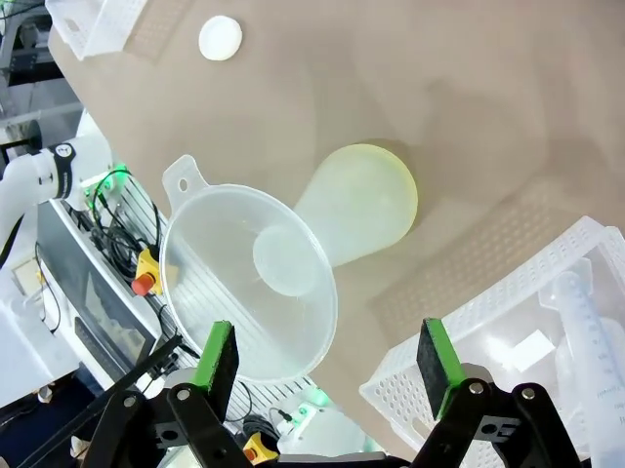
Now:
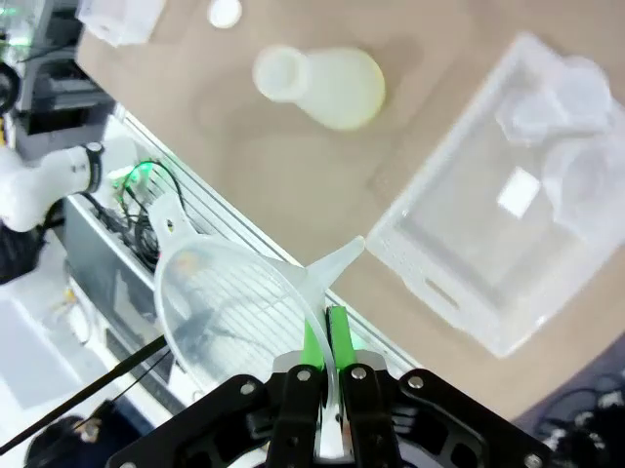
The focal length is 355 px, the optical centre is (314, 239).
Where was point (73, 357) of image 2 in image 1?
[43, 347]
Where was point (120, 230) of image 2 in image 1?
[92, 231]
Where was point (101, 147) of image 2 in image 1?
[71, 151]
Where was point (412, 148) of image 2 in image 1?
[430, 283]
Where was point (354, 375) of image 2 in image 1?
on the gripper
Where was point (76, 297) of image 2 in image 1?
[46, 281]
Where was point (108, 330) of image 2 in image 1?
[78, 319]
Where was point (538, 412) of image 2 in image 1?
hidden
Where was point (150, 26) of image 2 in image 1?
[127, 30]
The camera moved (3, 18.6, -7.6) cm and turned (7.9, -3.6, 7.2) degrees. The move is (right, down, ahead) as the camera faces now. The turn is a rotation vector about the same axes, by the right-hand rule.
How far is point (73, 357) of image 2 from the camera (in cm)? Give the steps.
Match in image 1: (43, 347)
Lens distortion: too large to triangulate
Estimated depth ~ 93.8 cm
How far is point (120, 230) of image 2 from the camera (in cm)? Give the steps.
Match in image 1: (92, 231)
Lens distortion: too large to triangulate
Estimated depth ~ 91.3 cm
